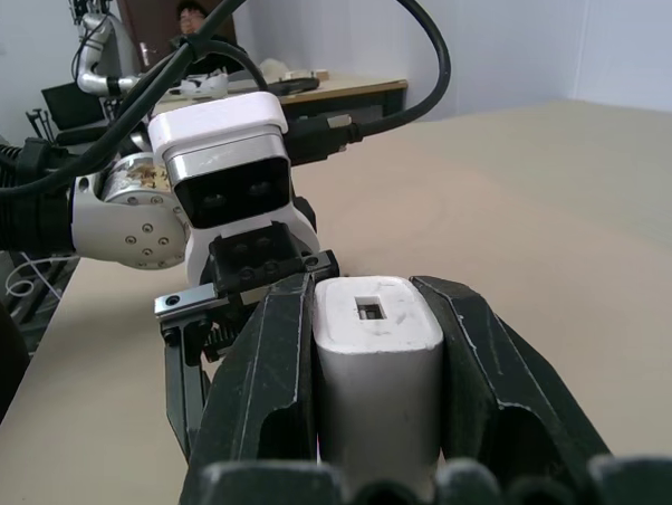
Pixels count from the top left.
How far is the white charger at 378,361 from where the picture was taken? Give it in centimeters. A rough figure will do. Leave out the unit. 7
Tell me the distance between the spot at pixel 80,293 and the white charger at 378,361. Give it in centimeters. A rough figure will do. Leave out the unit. 33
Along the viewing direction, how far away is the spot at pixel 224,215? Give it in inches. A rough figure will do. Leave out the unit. 7
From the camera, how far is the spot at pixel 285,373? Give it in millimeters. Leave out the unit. 61
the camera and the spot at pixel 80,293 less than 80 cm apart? Yep
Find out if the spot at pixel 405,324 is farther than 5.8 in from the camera Nope
